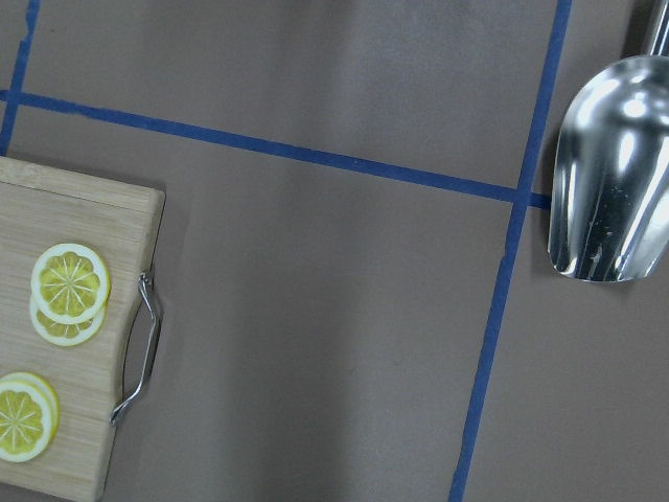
Along the camera's viewing axis, point column 241, row 206 is 0.369 m out.
Relative to the camera, point column 155, row 130 sits at a depth of 0.374 m.
In the real scene, point column 155, row 130 and point column 638, row 198 are separated by 0.352 m, point to point.
